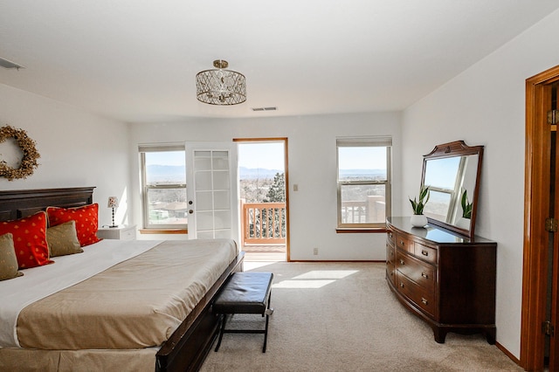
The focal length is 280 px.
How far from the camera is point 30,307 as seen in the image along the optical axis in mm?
1768

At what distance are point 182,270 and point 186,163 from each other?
268 centimetres

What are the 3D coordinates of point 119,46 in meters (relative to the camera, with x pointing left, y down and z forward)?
(1.25, -1.09, 2.20)

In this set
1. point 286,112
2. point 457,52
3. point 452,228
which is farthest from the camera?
point 286,112

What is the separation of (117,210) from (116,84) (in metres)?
2.46

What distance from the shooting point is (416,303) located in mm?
2785

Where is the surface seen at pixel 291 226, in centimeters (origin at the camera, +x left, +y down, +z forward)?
(-20, 70, 486)

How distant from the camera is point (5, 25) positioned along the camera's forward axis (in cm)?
188

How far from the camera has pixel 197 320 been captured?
6.75 ft

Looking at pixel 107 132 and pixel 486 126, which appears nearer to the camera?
pixel 486 126

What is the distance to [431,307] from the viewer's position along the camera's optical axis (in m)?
2.55

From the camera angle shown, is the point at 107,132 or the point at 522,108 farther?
the point at 107,132

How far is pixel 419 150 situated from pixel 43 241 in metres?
4.56

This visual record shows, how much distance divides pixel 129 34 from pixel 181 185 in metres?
3.36

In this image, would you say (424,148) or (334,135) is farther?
(334,135)

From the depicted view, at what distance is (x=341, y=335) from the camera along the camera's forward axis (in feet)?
8.59

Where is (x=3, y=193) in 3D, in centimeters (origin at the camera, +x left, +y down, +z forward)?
(280, 8, 285)

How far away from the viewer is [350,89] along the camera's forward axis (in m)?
3.39

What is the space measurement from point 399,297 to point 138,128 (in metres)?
4.90

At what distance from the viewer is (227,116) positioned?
15.6ft

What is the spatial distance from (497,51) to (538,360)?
242 centimetres

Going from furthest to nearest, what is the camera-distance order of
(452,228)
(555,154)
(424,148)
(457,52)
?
1. (424,148)
2. (452,228)
3. (457,52)
4. (555,154)

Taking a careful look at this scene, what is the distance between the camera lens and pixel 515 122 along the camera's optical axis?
220cm
